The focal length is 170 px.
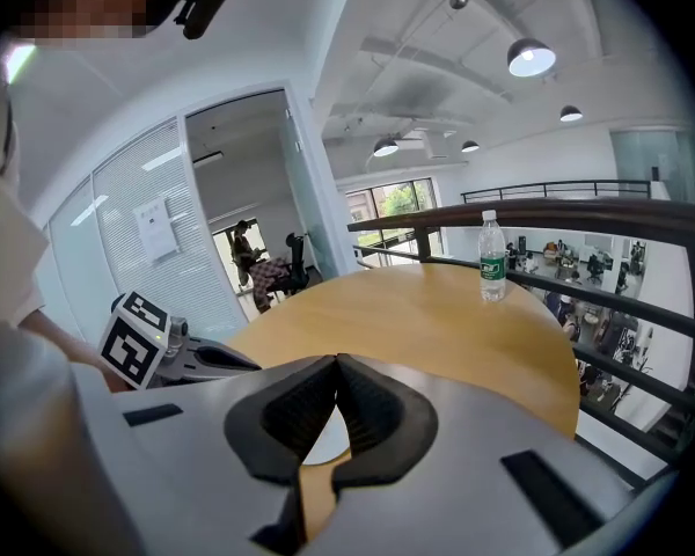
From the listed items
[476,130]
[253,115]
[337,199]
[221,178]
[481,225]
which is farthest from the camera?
[476,130]

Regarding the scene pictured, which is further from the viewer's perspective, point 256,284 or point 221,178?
point 221,178

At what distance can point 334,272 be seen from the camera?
1.677 meters

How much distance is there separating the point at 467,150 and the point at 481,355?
6.515 m

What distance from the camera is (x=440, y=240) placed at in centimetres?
634.8

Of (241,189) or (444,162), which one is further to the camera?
(444,162)

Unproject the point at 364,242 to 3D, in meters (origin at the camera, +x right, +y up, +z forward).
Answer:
(0.530, 1.104, 5.397)

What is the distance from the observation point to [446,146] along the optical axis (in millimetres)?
3431

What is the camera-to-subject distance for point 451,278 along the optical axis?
60.3cm

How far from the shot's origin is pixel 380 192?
5.440 metres

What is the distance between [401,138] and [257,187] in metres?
3.653

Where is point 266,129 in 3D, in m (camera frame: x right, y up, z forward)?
(-1.625, 3.034, 2.678)

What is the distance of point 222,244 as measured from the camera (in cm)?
362.8

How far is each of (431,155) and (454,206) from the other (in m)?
4.062

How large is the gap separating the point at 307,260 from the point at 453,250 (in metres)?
5.129

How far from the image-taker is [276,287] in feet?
8.628

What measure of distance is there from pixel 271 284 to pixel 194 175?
77.38 inches

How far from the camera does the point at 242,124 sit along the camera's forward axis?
2.289 metres

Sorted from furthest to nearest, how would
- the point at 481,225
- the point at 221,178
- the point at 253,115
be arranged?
the point at 221,178, the point at 253,115, the point at 481,225

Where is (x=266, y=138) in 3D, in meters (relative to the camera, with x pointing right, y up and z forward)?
(-1.737, 3.036, 2.947)

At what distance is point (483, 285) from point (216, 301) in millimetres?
1707

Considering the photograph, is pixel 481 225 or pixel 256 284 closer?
pixel 481 225

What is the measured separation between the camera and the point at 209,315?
125.3 cm
